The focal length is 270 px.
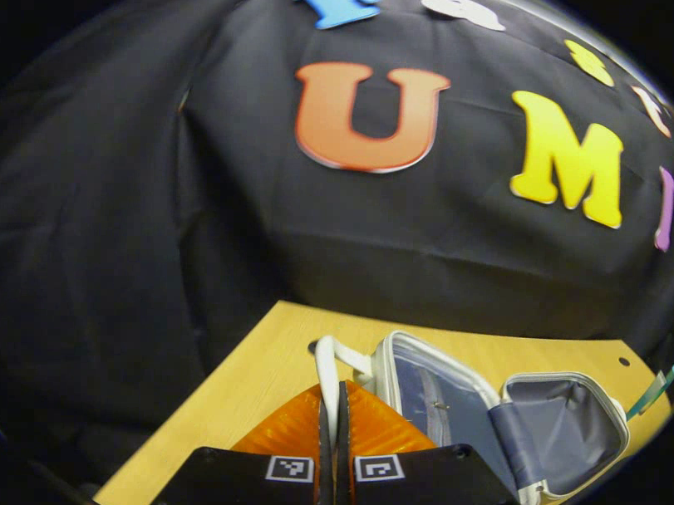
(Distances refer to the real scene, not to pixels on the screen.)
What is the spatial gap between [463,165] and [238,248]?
0.467 metres

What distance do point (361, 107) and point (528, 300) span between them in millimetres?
545

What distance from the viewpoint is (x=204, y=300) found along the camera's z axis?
0.522 meters

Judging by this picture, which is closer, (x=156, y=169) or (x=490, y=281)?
(x=156, y=169)

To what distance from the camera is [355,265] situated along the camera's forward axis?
0.483m

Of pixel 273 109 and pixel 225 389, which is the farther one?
pixel 273 109

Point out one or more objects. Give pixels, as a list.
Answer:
- suitcase (514, 423)

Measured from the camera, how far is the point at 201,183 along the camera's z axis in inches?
18.08

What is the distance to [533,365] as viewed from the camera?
360mm

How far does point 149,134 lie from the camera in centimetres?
35.1

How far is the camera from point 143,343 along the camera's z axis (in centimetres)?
39.9

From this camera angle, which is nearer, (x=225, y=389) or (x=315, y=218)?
(x=225, y=389)

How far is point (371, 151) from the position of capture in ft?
1.421

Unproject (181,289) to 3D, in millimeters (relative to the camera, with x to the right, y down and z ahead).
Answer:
(-315, 79, 463)

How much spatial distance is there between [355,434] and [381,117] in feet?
1.633

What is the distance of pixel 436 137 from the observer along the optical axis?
0.409m

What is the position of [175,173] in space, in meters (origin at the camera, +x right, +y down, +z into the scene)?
(-0.305, -0.178, 0.414)

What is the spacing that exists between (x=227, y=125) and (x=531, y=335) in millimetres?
828
